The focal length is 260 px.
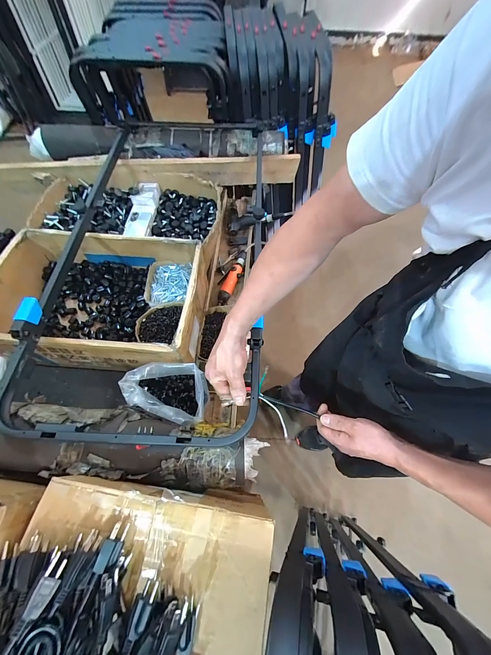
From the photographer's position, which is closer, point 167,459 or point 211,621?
point 211,621

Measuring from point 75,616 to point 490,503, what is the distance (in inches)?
21.46

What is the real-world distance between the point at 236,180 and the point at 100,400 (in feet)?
3.047

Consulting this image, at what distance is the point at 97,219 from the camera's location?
3.200ft

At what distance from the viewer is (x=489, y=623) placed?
1.001 metres

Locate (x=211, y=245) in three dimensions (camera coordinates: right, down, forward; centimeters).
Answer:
(-10.7, -25.9, 83.2)

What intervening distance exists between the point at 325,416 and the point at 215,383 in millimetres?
227

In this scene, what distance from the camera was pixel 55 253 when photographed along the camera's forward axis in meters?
0.847

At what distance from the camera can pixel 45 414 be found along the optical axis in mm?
502

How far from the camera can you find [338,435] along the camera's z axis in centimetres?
49.5

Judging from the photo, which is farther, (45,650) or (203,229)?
(203,229)

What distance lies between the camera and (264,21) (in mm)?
1167

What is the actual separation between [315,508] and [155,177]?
1.500 meters

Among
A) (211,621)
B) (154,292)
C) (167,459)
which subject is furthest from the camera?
(154,292)

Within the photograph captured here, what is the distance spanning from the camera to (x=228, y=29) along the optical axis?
110.7 centimetres

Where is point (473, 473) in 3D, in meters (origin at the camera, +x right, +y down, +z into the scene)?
(0.334, 0.214, 0.387)

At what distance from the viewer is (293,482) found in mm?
1203

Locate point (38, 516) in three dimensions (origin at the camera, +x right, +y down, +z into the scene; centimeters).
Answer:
(-29.5, 26.9, 37.6)

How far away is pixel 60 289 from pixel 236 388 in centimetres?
71.2

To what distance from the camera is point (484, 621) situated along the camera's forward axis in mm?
1003

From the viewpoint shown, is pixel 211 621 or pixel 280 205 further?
pixel 280 205

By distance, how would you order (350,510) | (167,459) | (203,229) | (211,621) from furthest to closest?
(350,510), (203,229), (167,459), (211,621)

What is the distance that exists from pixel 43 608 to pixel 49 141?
139.7cm
